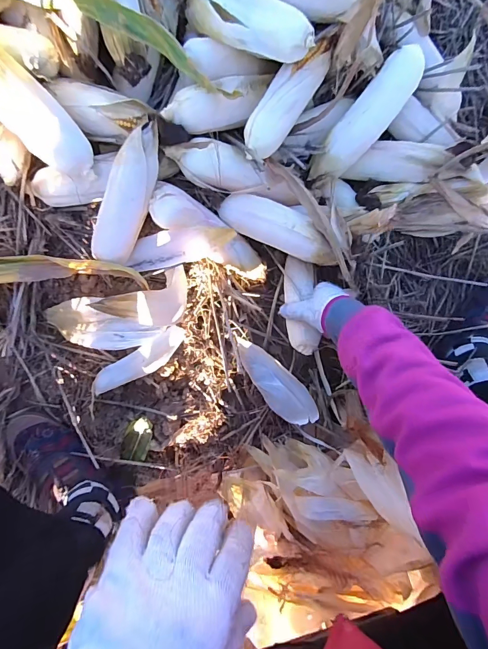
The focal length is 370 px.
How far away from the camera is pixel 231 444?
654 mm

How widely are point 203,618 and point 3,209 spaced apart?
0.615m

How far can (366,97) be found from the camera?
0.551 m

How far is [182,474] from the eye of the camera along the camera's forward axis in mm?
632

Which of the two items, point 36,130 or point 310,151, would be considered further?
point 310,151

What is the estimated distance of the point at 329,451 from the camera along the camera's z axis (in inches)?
24.70

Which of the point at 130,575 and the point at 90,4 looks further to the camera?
the point at 90,4

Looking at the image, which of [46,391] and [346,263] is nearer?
[346,263]

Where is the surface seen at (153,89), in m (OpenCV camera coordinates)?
(-0.140, -0.365, 0.577)

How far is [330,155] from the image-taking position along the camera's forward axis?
0.547 metres

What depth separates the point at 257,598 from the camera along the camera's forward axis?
0.587m

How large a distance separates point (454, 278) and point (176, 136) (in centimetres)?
51.9

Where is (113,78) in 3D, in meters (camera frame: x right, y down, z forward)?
(-0.187, -0.355, 0.537)

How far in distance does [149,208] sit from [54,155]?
0.134 meters

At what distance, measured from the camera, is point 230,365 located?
2.131ft

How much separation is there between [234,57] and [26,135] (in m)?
0.306

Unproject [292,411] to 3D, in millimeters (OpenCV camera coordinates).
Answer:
(84, 148, 629)

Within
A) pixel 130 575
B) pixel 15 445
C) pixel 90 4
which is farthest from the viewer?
pixel 15 445

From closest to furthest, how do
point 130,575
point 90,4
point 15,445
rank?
point 130,575
point 90,4
point 15,445

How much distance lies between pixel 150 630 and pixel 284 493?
1.276 feet

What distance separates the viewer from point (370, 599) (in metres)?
0.523

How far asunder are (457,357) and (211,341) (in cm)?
40.9

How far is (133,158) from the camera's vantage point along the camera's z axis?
1.602 feet
